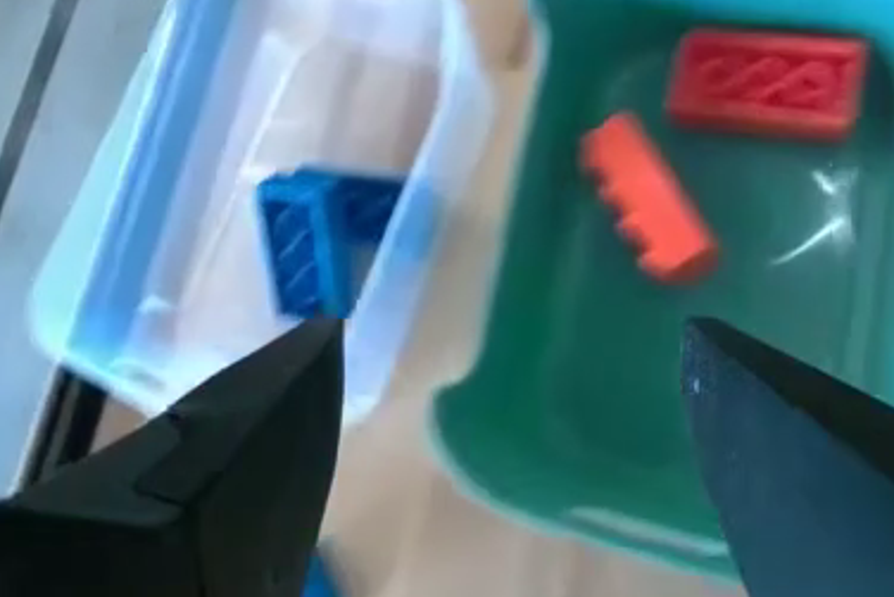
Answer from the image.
Is the measured width of the orange-red block at (771,84) above 0.058 metres? Write 1 for yes and 0 for no.
Answer: 0
On the screen, to get to the orange-red block at (771,84), which vertical direction does the orange block at (659,224) need to take?
Answer: up
Left or right: which way does the orange block at (659,224) travel to reach the blue block at (300,203) in this shot?
Answer: left
To get to the orange-red block at (771,84), must the blue block at (300,203) move right or left in the picture?
Answer: right
If the teal bin at (845,222) stays put, which way does the blue block at (300,203) go to reach it, right or left?
Answer: right
To get to the teal bin at (845,222), does the orange-red block at (771,84) need to travel up or down in the frame?
Answer: down
